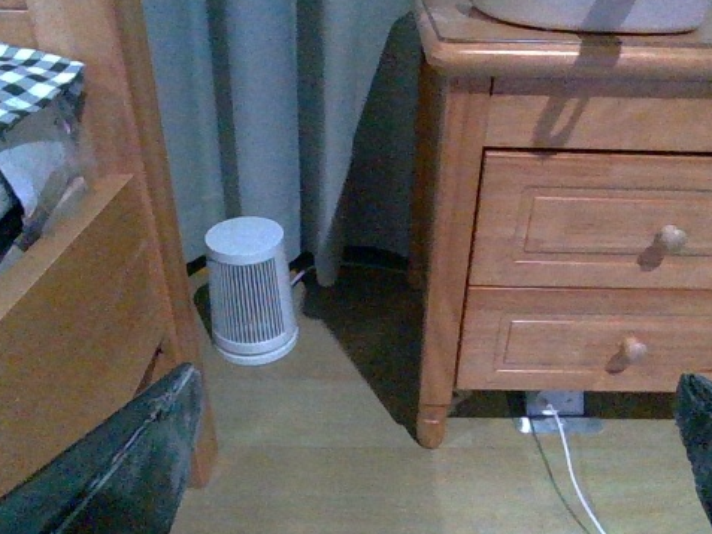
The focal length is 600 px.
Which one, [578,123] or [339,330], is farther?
[339,330]

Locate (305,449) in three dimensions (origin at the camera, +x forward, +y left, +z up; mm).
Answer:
(772, 65, -236)

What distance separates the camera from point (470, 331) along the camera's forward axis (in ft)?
2.12

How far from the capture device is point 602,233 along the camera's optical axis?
571 millimetres

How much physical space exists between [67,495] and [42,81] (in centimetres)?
39.9

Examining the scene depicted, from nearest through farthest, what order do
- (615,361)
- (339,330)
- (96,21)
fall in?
(96,21) < (615,361) < (339,330)

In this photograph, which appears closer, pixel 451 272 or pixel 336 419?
pixel 451 272

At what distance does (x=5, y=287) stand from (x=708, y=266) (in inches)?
23.73

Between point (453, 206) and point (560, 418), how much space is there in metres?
0.39

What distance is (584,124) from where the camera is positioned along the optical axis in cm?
51.9

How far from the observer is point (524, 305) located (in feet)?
2.04

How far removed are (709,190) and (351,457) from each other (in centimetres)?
51.1

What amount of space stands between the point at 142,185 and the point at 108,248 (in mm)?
65

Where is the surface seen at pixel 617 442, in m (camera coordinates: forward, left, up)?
(0.755, -0.339, -0.228)

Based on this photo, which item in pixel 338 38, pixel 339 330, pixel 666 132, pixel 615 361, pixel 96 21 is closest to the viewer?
pixel 96 21

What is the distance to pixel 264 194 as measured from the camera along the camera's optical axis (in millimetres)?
872

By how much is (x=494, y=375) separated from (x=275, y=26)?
529 mm

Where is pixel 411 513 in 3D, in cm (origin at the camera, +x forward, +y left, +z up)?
(68.4, -6.4, -28.5)

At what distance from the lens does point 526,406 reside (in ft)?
2.58

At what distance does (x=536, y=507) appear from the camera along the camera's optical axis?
2.247ft

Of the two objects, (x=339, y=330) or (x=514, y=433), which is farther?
(x=339, y=330)

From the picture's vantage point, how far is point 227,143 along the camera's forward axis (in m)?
0.88

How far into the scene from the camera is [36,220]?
1.294 ft
